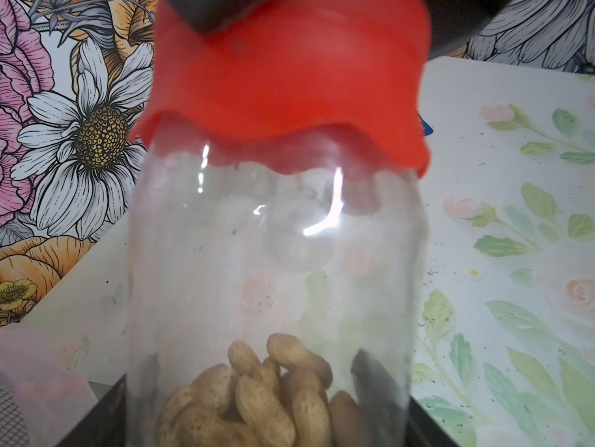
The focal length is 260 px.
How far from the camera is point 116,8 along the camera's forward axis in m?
0.358

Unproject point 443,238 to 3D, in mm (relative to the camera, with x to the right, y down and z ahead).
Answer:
(188, 19, 384)

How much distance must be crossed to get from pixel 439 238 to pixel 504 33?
42.8 centimetres

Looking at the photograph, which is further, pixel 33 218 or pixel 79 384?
pixel 33 218

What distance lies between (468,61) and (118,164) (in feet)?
2.239

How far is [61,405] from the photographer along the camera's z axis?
13.0 cm

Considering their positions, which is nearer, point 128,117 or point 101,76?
point 101,76

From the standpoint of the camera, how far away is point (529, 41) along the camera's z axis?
541 mm

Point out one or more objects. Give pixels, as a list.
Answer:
- clear jar (277, 257)

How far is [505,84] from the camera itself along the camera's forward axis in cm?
50.7

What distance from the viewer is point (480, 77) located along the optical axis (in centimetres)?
52.4

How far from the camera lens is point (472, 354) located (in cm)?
31.5

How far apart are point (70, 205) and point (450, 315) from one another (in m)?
0.581

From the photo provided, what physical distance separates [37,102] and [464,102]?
2.193ft

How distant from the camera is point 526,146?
43.9cm

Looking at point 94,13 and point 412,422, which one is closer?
point 412,422

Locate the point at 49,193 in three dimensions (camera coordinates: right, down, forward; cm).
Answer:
(-39.7, -4.6, 37.0)

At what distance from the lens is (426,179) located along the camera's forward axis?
0.435 metres
